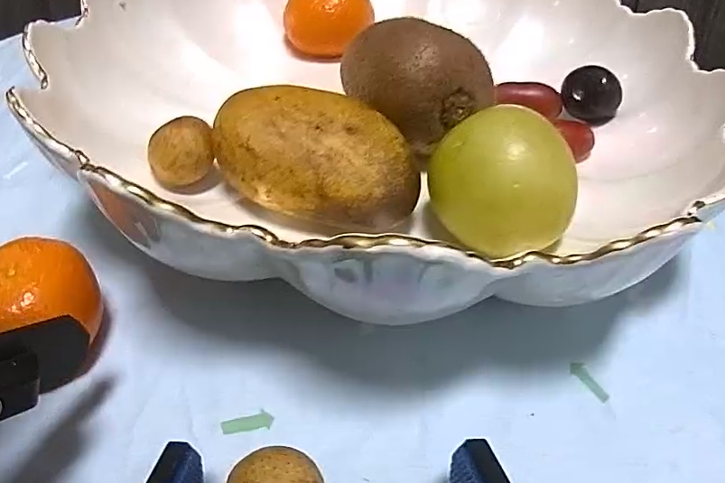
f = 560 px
<question>Between the yellowish-brown lumpy fruit at (314, 154) and the big mandarin at (28, 281), what's closest to the camera? Answer in a sentence.</question>
<answer>Between the yellowish-brown lumpy fruit at (314, 154) and the big mandarin at (28, 281), the one more in the foreground is the big mandarin.</answer>
<question>how long is the thing, the yellowish-brown lumpy fruit at (314, 154)
Answer in a sentence.</question>
<answer>The actual length of the yellowish-brown lumpy fruit at (314, 154) is close to 6.9 cm.</answer>
<question>how far away is the bowl at (163, 44) from the camera in this shot
Answer in a sentence.</question>
<answer>From the lens, the bowl at (163, 44) is about 24.4 cm away.</answer>
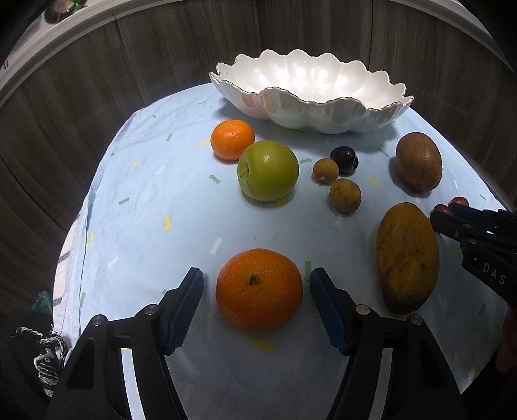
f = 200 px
<question>Between the white scalloped bowl at (299, 91) and the light blue cloth at (165, 209), what's closest to the camera? Answer in a sentence.</question>
<answer>Between the white scalloped bowl at (299, 91) and the light blue cloth at (165, 209), the one more in the foreground is the light blue cloth.</answer>
<question>how far away is the green apple at (268, 169) from the camera in this shot
Answer in a sentence.</question>
<answer>From the lens, the green apple at (268, 169) is about 13.1 cm away.</answer>
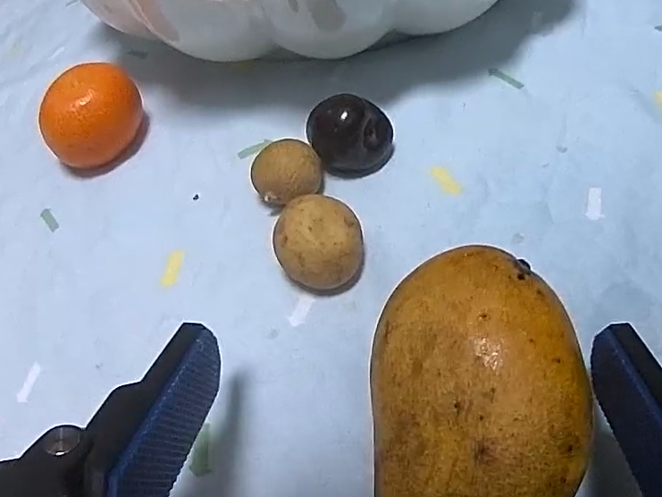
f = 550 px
<question>Between the speckled yellow mango at (482, 424) and the dark round fruit at (348, 129), what's closest to the camera? Answer in a sentence.</question>
<answer>Between the speckled yellow mango at (482, 424) and the dark round fruit at (348, 129), the one more in the foreground is the speckled yellow mango.</answer>
